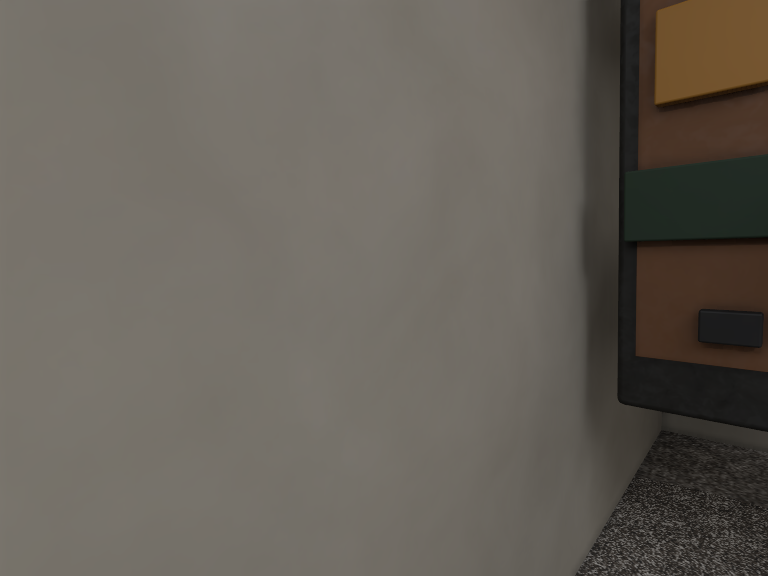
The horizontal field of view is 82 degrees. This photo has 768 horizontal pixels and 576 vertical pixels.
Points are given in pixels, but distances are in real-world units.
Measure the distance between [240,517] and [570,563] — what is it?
1.228m

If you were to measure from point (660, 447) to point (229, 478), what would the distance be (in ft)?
7.476

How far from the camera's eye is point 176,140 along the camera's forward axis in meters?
0.426

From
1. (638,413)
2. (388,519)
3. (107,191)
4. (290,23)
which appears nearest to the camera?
(107,191)

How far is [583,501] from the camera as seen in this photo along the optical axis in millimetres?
1386

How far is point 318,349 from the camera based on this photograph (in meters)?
0.566

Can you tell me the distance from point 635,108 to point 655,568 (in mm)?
1359

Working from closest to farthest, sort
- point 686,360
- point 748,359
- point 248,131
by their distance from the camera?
point 248,131 < point 748,359 < point 686,360

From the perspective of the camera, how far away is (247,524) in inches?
19.62

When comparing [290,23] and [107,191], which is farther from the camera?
[290,23]

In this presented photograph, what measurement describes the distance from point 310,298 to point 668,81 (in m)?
1.050

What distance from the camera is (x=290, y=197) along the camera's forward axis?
52.6cm

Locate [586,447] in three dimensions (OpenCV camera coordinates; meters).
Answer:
(0.636, 0.501, 1.390)

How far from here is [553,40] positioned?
1.087 meters

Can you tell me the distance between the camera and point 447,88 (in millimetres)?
759

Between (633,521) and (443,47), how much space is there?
169.9 centimetres

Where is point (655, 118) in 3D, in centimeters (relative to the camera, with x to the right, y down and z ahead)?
(68.1, -42.5, 110.8)

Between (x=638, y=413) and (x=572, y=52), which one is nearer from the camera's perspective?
(x=572, y=52)

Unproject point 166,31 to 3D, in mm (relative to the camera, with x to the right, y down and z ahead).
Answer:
(-204, -241, 416)

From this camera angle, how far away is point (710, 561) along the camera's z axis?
138.1 cm

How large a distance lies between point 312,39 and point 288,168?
0.546 ft

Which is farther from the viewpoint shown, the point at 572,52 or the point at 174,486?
the point at 572,52

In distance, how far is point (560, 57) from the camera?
1124 millimetres
